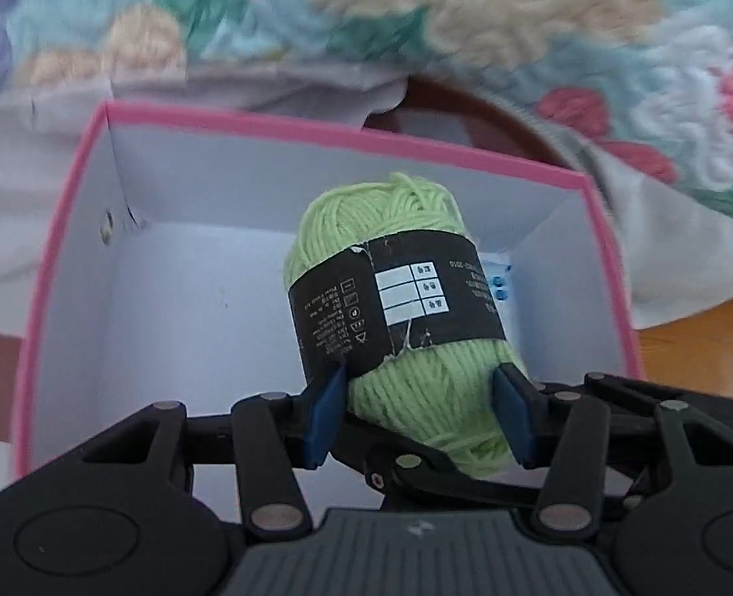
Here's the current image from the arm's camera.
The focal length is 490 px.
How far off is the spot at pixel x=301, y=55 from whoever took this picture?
24.9 cm
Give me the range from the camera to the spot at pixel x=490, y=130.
29.8 cm
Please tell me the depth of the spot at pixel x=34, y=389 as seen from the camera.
16.2 cm
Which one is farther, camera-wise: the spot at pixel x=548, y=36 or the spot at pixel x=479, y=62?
The spot at pixel x=479, y=62
